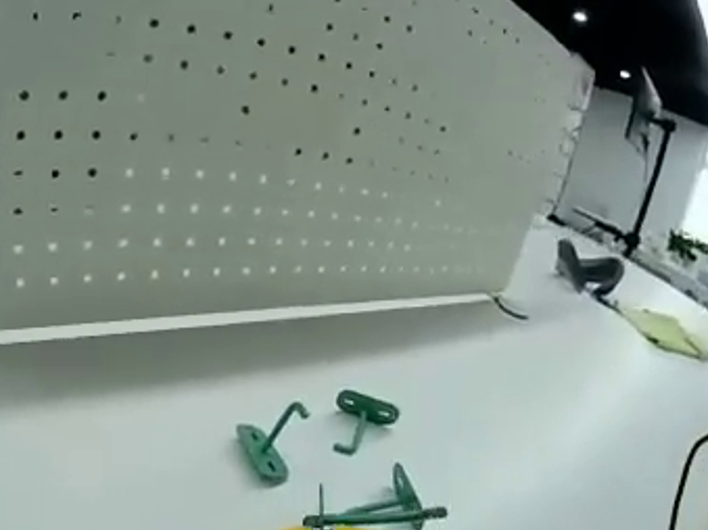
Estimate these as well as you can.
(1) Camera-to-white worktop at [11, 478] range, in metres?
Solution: 0.159 meters
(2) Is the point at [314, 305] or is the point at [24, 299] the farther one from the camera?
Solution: the point at [314, 305]
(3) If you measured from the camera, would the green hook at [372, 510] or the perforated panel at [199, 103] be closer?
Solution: the green hook
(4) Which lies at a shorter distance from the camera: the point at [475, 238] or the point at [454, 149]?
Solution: the point at [454, 149]
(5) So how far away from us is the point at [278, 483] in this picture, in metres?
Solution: 0.226 meters
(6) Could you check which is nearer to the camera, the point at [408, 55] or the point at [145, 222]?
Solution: the point at [145, 222]
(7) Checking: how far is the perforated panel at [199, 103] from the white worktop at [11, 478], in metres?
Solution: 0.263 meters
